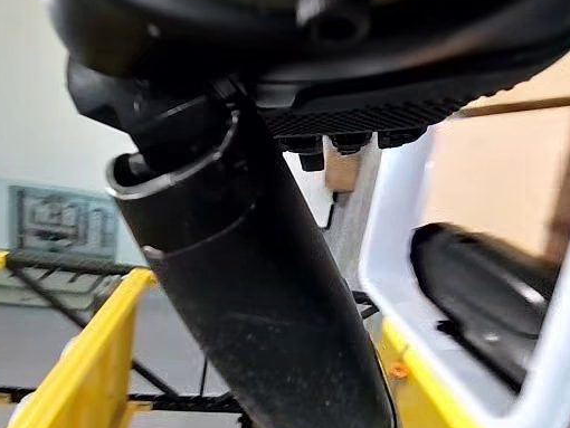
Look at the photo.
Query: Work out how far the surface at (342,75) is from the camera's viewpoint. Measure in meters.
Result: 0.060 m
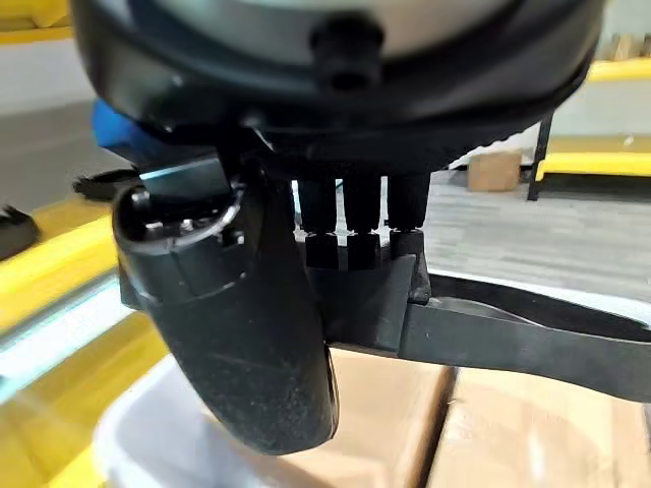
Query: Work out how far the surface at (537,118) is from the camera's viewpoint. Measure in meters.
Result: 0.061 m
